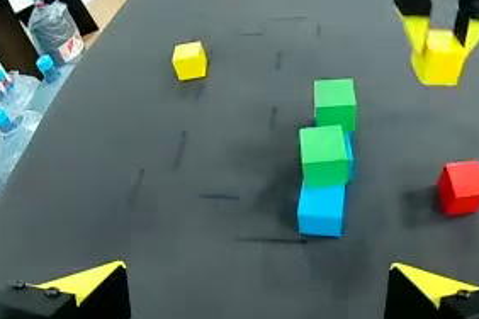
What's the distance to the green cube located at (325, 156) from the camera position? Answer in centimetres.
The green cube located at (325, 156) sits about 22.4 cm away.

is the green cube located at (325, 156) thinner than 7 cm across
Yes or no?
Yes.

